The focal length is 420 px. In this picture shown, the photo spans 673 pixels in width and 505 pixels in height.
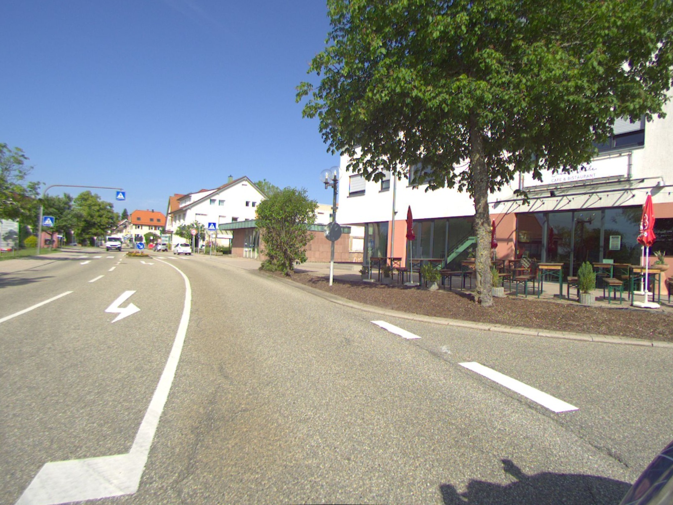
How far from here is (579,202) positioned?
13.7m

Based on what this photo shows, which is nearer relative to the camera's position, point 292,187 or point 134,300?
point 134,300

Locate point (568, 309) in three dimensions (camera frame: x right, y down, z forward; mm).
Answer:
(4519, 1062, 8144)

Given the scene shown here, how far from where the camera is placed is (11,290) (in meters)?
11.4

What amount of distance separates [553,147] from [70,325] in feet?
35.3

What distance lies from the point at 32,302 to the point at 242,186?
2495 inches

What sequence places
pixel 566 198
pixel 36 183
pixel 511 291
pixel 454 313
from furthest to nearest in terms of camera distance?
1. pixel 36 183
2. pixel 566 198
3. pixel 511 291
4. pixel 454 313

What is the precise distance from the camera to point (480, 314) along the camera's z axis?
818cm

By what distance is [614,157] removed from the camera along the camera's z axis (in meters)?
12.7

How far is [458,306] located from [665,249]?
23.6ft

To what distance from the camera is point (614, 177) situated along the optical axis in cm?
1279

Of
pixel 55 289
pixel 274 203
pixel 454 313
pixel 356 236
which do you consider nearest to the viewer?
pixel 454 313

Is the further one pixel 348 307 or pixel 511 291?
pixel 511 291

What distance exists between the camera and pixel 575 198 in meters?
13.7

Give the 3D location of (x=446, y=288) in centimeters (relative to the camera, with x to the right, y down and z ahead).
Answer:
(293, 92, 1115)

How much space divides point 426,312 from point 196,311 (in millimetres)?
4738

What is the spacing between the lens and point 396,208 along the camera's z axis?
21471 mm

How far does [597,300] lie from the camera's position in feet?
28.6

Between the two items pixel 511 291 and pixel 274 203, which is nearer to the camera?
pixel 511 291

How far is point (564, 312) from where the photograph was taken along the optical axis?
795 centimetres

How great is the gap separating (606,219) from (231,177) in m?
69.8

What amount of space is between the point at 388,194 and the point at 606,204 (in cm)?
1101

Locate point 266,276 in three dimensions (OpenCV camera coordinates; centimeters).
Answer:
(-305, 101, 1808)
